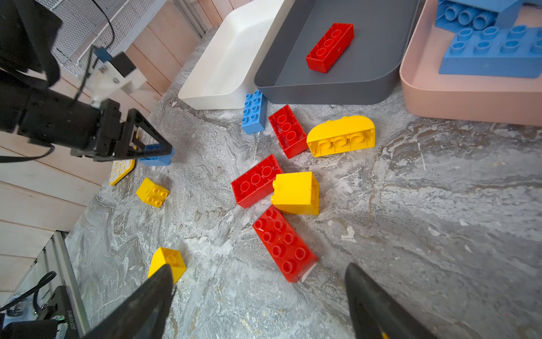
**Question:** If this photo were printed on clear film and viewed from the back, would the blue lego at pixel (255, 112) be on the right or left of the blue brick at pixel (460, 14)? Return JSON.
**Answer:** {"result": "right"}

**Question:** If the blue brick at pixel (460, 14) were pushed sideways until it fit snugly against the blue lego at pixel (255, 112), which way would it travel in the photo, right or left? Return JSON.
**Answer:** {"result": "left"}

